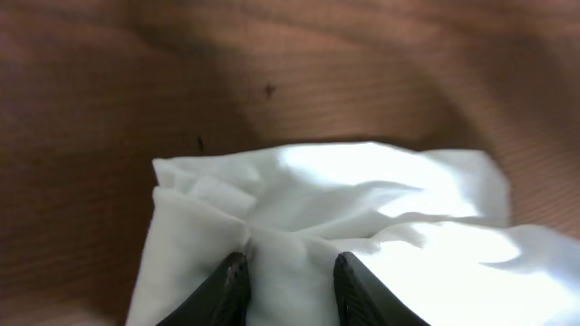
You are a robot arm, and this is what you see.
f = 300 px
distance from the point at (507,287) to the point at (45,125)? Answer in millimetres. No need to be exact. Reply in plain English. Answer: The distance of the point at (507,287) from the point at (45,125) is about 223 millimeters.
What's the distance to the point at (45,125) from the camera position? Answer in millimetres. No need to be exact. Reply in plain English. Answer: The depth at the point at (45,125) is 97 millimeters.
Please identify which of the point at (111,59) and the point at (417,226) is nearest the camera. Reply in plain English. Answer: Comparing the point at (111,59) and the point at (417,226), the smaller distance from the camera belongs to the point at (111,59).
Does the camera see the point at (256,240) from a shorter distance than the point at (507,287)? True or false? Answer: true
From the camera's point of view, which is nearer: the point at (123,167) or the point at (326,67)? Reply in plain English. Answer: Between the point at (123,167) and the point at (326,67), the one that comes first in depth is the point at (123,167).
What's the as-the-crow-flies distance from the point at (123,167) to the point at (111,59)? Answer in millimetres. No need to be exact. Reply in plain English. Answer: The Euclidean distance from the point at (123,167) to the point at (111,59) measures 40 millimeters.
